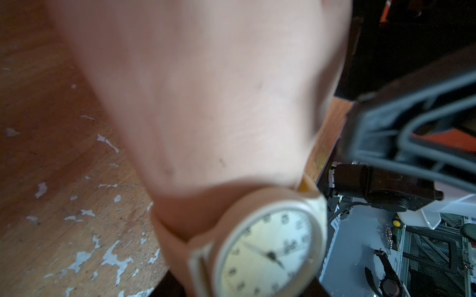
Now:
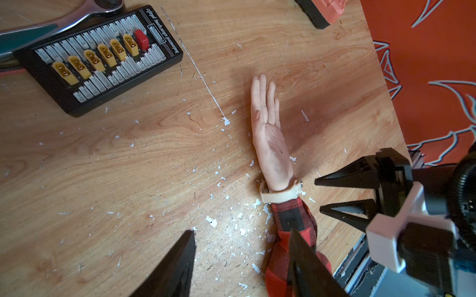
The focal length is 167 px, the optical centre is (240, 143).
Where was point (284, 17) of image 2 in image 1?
out of view
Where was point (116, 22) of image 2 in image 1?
out of view
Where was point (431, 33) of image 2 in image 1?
out of view
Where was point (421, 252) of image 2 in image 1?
moved
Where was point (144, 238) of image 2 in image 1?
out of view
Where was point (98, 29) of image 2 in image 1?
out of view
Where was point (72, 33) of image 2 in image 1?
out of view
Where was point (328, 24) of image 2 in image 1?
out of view
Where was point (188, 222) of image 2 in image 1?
out of view
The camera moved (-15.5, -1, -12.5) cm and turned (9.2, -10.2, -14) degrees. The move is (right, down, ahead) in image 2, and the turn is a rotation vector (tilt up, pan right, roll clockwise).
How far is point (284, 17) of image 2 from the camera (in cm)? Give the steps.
Same point in image 1: out of view, so can't triangulate
Estimated depth ≈ 34.3 cm
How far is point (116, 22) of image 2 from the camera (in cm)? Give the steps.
Same point in image 1: out of view, so can't triangulate
Estimated depth ≈ 19.3 cm
